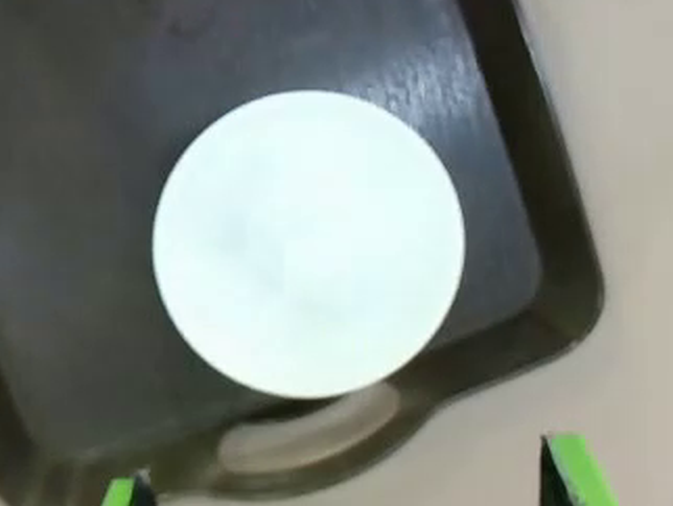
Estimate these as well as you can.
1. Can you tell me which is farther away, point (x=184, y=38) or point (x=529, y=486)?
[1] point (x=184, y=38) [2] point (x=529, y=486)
2
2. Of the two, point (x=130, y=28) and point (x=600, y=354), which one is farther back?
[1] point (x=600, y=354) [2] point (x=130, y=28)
1
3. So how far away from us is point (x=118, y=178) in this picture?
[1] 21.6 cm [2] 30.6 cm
2
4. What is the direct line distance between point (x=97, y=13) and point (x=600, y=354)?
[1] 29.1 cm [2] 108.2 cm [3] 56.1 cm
1
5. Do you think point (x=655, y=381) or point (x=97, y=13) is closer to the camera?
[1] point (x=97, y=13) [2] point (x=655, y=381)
1
